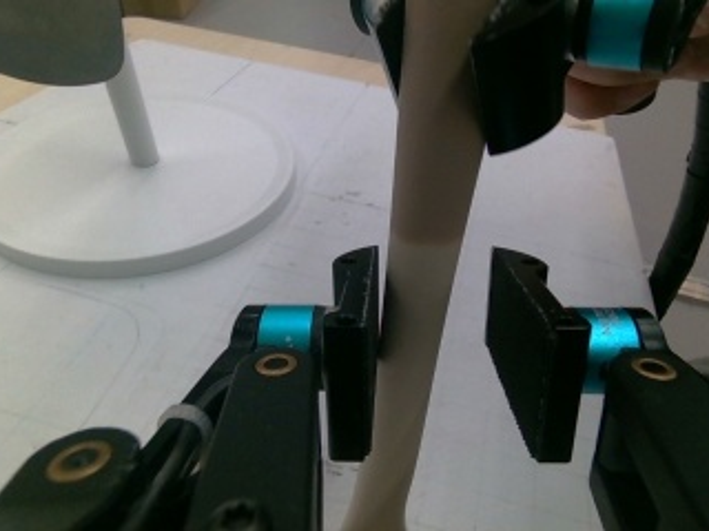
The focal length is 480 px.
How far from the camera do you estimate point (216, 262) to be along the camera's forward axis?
0.294m

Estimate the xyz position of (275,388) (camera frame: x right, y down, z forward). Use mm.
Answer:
(-10, 16, 64)

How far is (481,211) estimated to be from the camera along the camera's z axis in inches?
13.76

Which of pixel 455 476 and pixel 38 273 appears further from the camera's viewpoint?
pixel 38 273

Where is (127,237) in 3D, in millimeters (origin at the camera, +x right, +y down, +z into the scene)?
(-132, -16, 289)

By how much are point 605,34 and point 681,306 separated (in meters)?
1.355

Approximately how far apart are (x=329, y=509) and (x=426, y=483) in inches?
1.69

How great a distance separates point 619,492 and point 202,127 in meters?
0.380

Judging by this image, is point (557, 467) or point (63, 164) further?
point (63, 164)

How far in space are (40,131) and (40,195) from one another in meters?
0.083

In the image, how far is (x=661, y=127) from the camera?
6.335 ft

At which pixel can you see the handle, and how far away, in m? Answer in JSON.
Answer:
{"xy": [422, 275], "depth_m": 0.087}

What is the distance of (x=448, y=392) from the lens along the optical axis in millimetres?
239

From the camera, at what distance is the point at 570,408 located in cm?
7.6

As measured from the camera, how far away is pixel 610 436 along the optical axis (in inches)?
2.79

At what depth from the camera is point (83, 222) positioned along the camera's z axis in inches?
11.69

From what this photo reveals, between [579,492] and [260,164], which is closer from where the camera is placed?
[579,492]

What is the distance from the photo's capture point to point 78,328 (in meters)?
0.256
